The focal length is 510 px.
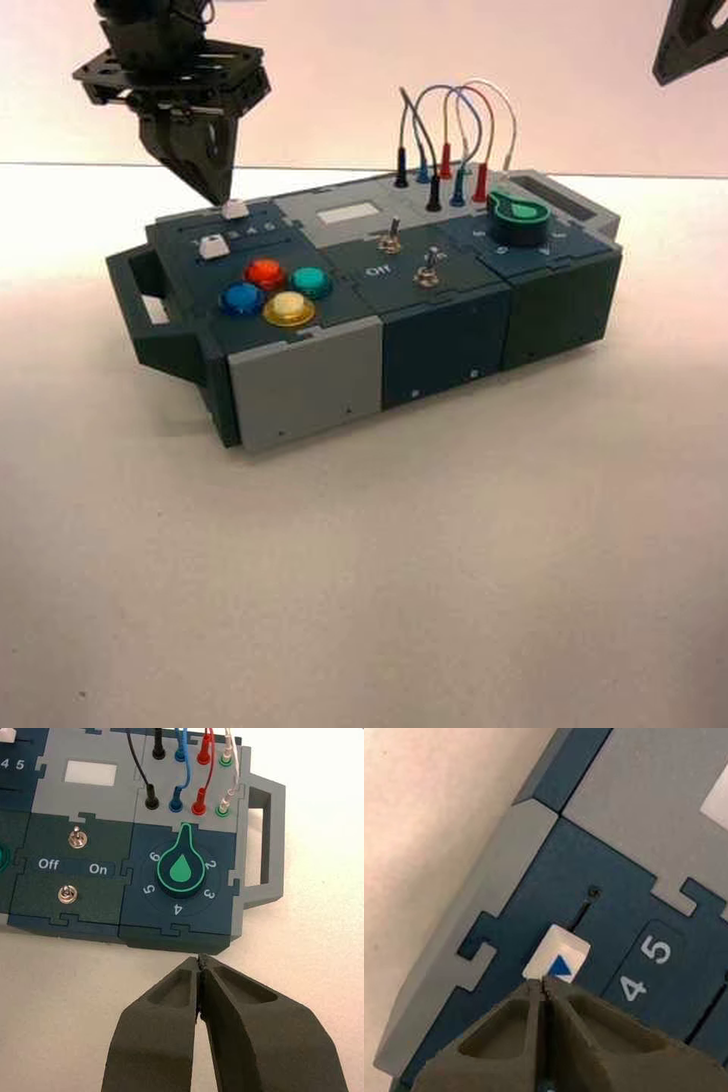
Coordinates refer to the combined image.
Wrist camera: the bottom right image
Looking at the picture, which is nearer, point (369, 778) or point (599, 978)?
point (599, 978)

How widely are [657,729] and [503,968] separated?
87mm

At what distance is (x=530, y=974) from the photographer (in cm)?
15.6

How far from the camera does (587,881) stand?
0.159 meters

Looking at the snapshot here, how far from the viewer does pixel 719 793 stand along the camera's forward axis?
0.535 feet

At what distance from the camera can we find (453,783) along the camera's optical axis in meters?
0.230

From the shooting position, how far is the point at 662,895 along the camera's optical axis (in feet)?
0.540

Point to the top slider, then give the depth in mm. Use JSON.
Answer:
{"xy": [558, 955], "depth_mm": 154}

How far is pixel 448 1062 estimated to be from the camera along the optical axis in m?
0.085

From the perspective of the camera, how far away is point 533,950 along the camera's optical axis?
0.524ft

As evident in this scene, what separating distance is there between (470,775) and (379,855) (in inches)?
2.21

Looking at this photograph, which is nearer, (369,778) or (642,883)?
(642,883)

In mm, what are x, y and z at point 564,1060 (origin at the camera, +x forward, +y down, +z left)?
(115, 34, -4)

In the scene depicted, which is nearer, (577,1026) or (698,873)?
(577,1026)

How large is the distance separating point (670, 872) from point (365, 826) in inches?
5.48

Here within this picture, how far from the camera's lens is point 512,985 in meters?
0.160

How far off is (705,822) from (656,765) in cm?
2.4

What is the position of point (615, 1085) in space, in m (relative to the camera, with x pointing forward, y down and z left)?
(0.078, 0.027, -0.010)
